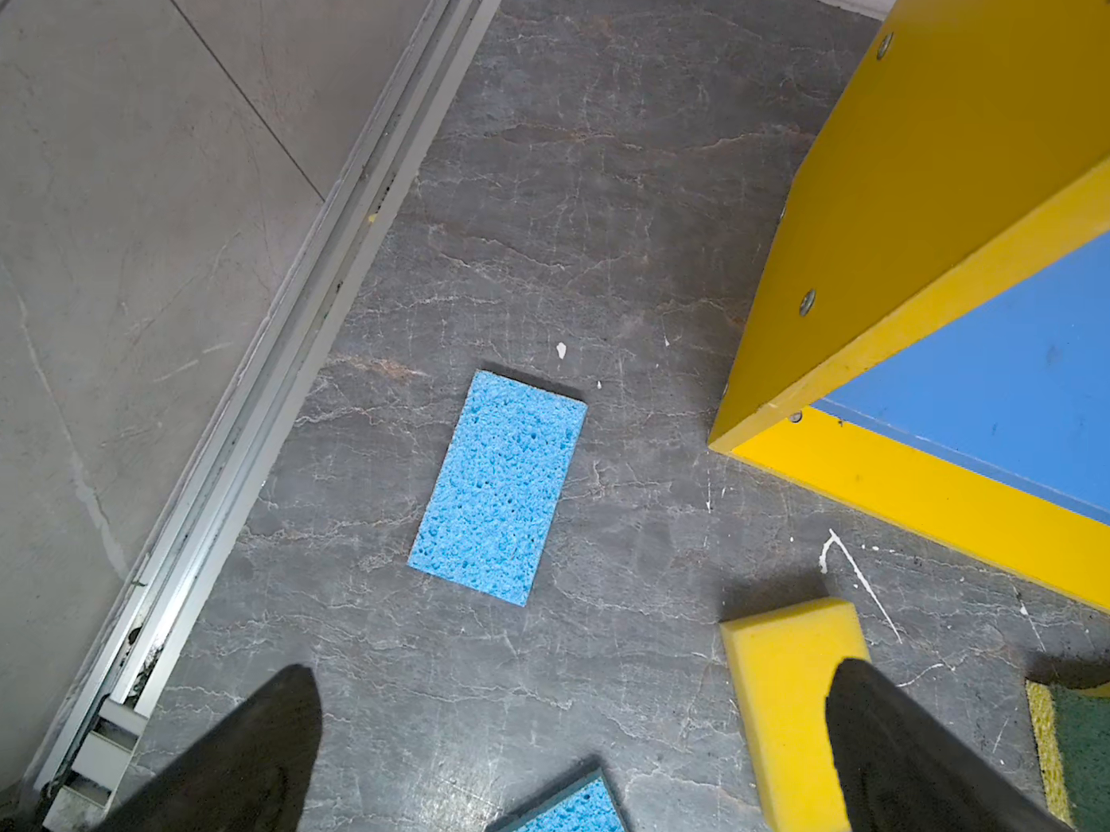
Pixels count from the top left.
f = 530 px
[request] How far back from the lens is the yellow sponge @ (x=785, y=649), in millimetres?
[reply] 288
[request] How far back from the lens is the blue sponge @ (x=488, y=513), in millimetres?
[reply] 325
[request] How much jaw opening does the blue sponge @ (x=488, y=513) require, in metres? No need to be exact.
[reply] 0.07
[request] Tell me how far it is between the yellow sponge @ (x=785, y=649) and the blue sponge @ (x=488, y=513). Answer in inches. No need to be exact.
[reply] 7
